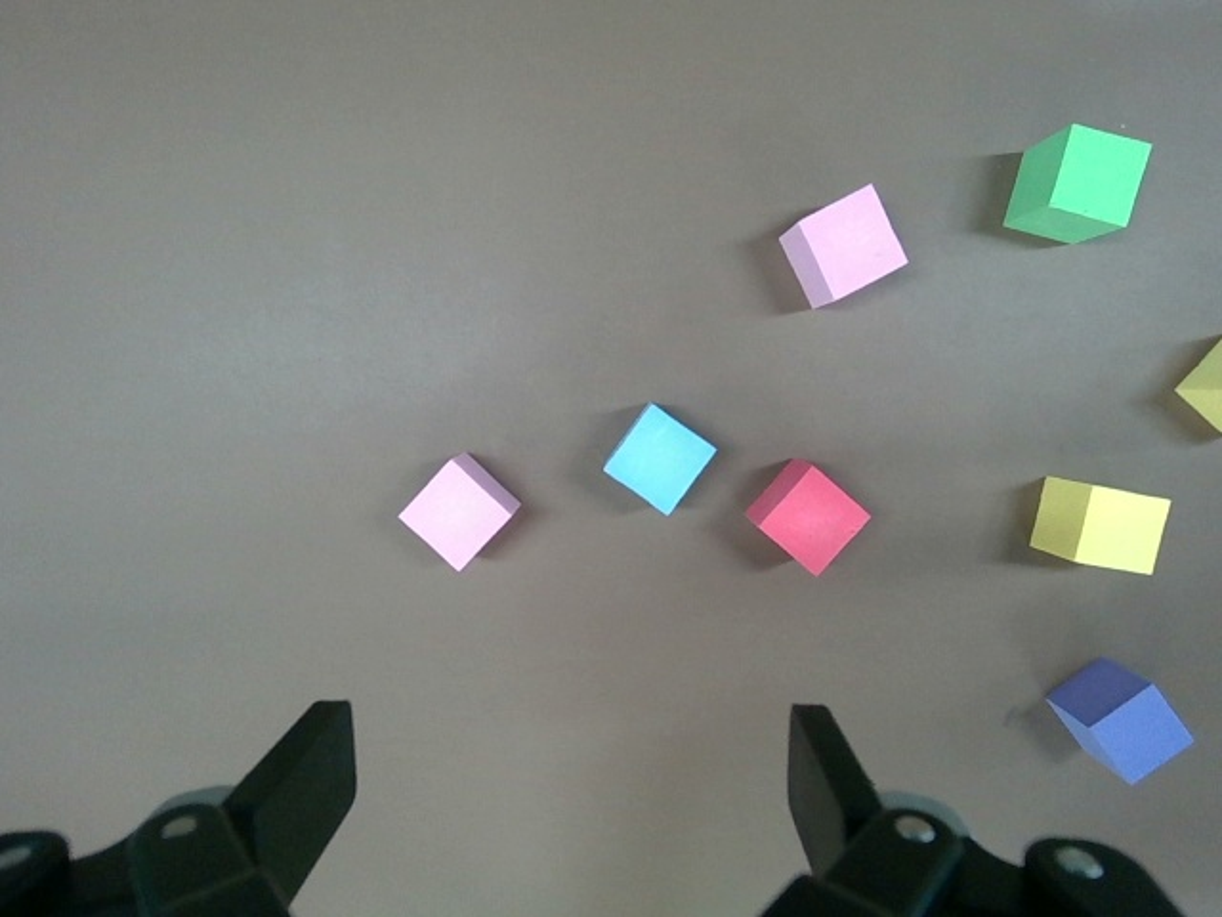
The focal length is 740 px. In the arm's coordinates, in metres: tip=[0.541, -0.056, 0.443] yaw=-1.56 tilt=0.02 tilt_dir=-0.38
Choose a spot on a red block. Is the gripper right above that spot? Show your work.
Red block: pixel (799, 511)
Where the gripper would land: (601, 504)
Error right in the image ≈ 0.149 m
Error up in the image ≈ -0.001 m
Image right, in the arm's axes = (cos(yaw), sin(yaw)) = (cos(-1.56), sin(-1.56)) = (0.011, -1.000)
Image up, in the arm's axes = (-sin(yaw), cos(yaw)) = (1.000, 0.011)
Move = error right · image right + error up · image up = 0.149 · (0.011, -1.000) + (-0.001) · (1.000, 0.011) = (0.001, -0.149) m
New position = tip + move = (0.541, -0.056) + (0.001, -0.149) = (0.542, -0.205) m
Distance to move = √(0.001² + (-0.149)²) = 0.149 m
Lined up (within 0.02 m)? 0.149 ≥ 0.02, so no
